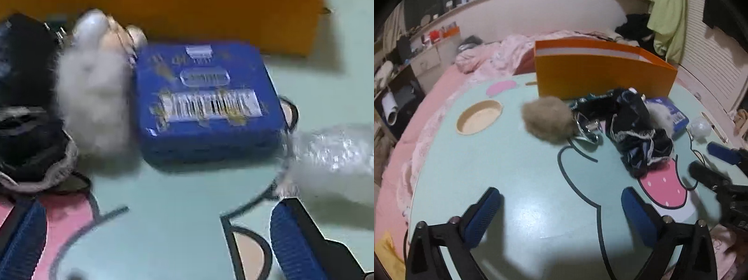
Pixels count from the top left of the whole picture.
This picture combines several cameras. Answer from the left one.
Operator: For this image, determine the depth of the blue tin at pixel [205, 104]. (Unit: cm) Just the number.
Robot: 16.7
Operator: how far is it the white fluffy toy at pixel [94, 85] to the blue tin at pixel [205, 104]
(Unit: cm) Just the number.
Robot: 4.8
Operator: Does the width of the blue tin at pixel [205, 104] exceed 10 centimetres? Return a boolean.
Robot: false
